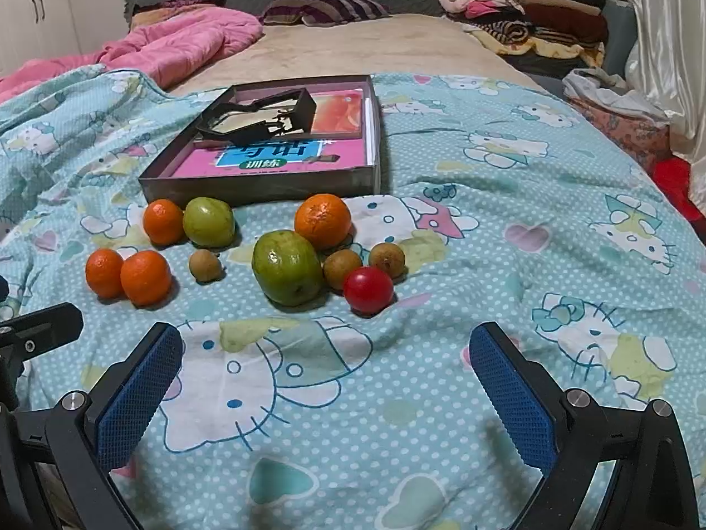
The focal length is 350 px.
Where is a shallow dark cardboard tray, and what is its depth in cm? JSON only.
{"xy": [150, 183], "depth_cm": 29.1}
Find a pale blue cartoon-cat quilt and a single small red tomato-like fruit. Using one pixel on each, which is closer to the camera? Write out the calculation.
Pale blue cartoon-cat quilt: pixel (531, 236), depth ~ 23.0 cm
Single small red tomato-like fruit: pixel (367, 288), depth ~ 19.8 cm
Compare the depths: 19.8 < 23.0
Closer to the camera: single small red tomato-like fruit
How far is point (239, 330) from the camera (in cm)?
18.1
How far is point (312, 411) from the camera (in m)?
0.155
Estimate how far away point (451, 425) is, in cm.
13.6
